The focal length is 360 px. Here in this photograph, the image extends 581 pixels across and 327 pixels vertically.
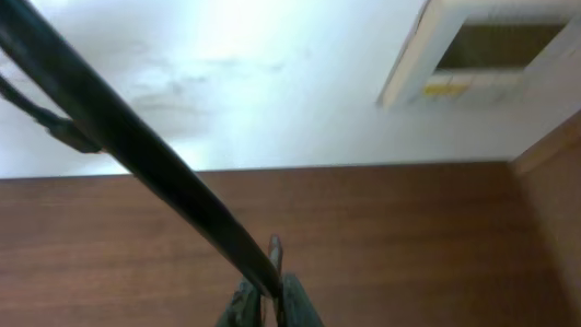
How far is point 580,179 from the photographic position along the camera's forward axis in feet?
1.360

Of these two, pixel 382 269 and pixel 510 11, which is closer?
pixel 510 11

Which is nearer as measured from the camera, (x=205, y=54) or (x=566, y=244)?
(x=205, y=54)

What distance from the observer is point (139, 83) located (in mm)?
294

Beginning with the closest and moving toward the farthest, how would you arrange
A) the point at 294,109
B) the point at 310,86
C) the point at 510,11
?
the point at 510,11
the point at 310,86
the point at 294,109

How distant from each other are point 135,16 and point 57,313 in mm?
311

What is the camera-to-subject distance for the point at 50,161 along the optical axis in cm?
39.0

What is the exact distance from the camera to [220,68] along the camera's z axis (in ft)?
0.945

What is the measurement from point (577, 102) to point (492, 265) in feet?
0.659

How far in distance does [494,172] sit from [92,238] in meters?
0.515

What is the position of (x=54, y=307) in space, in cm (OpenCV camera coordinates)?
(-24.5, 14.9, 35.6)

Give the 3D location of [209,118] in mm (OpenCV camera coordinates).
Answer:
(-81, -45, 350)

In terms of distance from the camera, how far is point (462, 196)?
1.538ft

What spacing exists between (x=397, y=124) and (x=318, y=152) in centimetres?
9.7

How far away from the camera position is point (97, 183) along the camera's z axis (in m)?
0.422

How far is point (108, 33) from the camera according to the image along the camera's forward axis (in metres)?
0.245

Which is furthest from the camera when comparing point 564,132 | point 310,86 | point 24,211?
point 564,132

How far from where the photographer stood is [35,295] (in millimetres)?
359

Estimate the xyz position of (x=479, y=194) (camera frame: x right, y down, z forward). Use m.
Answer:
(0.247, 0.040, 0.474)

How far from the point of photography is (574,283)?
423 millimetres

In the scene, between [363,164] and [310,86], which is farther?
[363,164]

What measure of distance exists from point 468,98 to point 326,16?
172 mm

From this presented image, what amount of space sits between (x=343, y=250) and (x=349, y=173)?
103 millimetres
